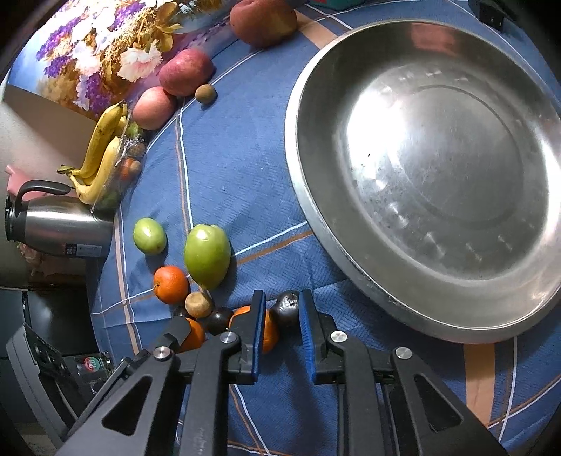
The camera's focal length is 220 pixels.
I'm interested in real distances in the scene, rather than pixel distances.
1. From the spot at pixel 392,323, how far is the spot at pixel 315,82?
16.6 cm
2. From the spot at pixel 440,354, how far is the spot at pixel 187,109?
36.2 cm
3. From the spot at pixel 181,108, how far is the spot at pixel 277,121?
18.0 cm
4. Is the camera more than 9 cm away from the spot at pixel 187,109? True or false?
true
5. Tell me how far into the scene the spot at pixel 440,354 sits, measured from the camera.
9.3 cm
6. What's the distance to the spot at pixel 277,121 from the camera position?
16.0 cm
